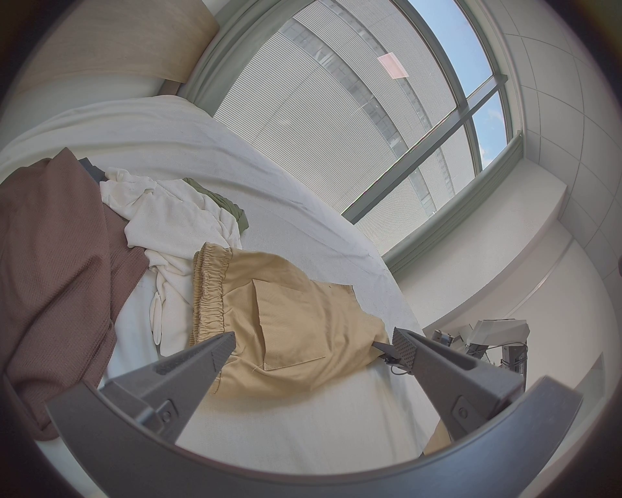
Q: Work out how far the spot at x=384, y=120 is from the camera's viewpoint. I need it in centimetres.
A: About 103.4 cm.
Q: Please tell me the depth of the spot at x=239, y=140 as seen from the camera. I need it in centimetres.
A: About 79.8 cm.
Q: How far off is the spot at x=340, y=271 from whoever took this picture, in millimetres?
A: About 590 mm.
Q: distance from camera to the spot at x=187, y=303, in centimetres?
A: About 15.6 cm.
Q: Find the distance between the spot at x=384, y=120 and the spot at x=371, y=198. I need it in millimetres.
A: About 657 mm.
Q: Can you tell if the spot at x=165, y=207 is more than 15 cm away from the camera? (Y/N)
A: Y.
